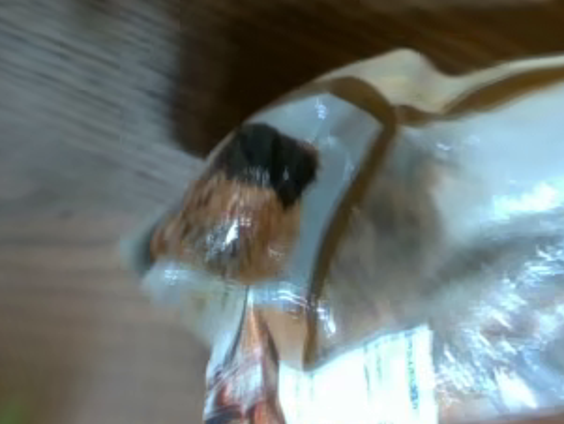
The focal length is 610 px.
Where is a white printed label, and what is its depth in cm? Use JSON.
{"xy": [358, 402], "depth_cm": 13.7}
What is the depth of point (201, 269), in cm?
12.6
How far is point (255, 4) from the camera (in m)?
0.12
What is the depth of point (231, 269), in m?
0.12
